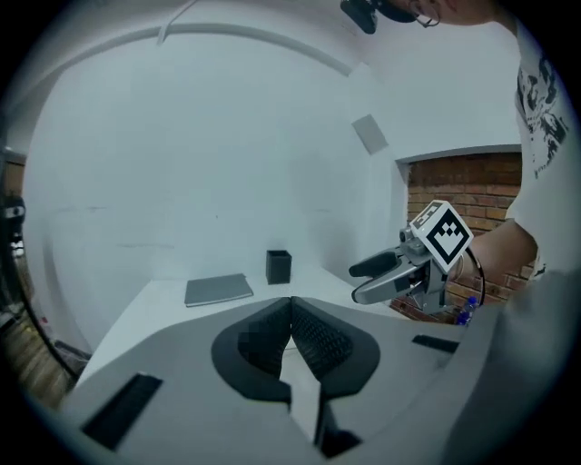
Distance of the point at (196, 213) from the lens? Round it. That's 18 inches.
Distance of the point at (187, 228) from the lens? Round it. That's 18 inches.
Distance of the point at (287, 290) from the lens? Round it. That's 20 inches.
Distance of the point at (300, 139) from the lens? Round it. That's 23 inches.
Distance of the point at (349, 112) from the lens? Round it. That's 28 inches.
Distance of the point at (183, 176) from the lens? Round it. That's 16 inches.
